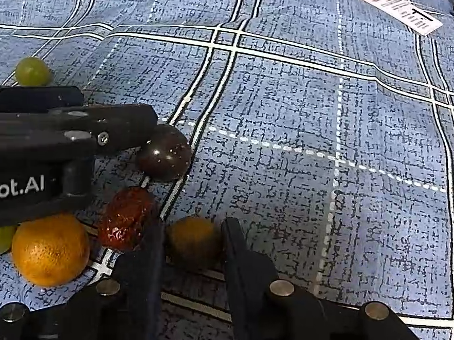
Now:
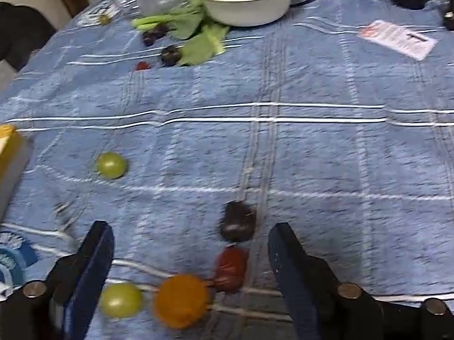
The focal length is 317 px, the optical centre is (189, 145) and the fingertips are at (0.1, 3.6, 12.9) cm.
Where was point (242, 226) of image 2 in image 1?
[167, 157]
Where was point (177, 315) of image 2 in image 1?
[34, 266]
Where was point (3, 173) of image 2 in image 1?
out of view
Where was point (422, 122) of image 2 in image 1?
[419, 95]
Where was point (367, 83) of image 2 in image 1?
[357, 39]
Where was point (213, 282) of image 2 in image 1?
[98, 232]
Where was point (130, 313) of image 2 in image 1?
out of view
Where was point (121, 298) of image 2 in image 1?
out of view
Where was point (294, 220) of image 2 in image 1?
[232, 170]
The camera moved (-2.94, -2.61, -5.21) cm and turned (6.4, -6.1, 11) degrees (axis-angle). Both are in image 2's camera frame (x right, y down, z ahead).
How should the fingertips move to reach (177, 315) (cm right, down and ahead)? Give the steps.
Match in image 1: (34, 266)
Lens distortion: too large to triangulate
Estimated depth: about 15.2 cm
Right of the camera: about -0.7 cm
Down from the camera: about 9.1 cm
Offset = (right, down, depth) - fingertips = (-0.7, 9.1, 15.2) - (0.1, 3.6, 12.9) = (-0.8, 5.5, 2.3) cm
Between the fingers? no
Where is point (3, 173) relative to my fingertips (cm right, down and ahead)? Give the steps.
Match in image 1: out of view, so can't triangulate
Estimated depth: about 29.5 cm
Right of the camera: about -19.9 cm
Down from the camera: about 3.0 cm
Offset = (right, down, depth) - fingertips = (-19.9, 3.0, 29.5) - (0.1, 3.6, 12.9) = (-20.0, -0.6, 16.6) cm
Between the fingers? no
